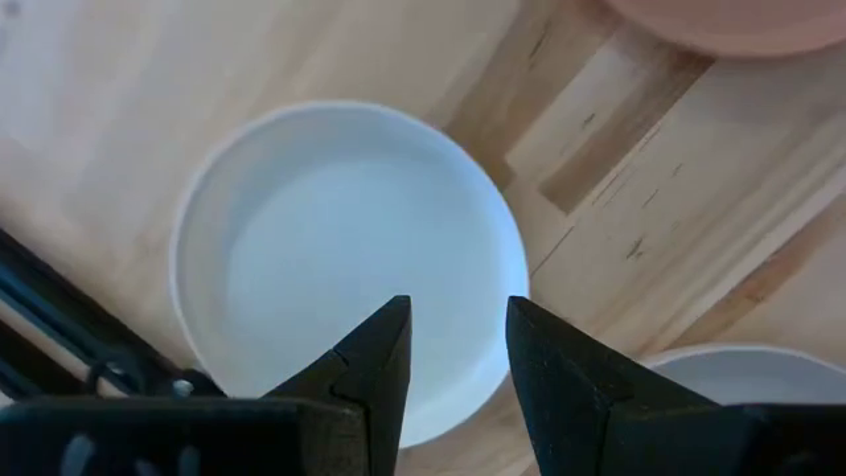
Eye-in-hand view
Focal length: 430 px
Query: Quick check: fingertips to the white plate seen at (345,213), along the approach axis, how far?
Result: 126mm.
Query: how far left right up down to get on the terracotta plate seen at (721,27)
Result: 126mm to the right, 82mm up.
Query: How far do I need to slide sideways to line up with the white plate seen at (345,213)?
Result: 54mm to the left.
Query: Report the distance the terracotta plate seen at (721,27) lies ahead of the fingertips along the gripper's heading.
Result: 122mm.
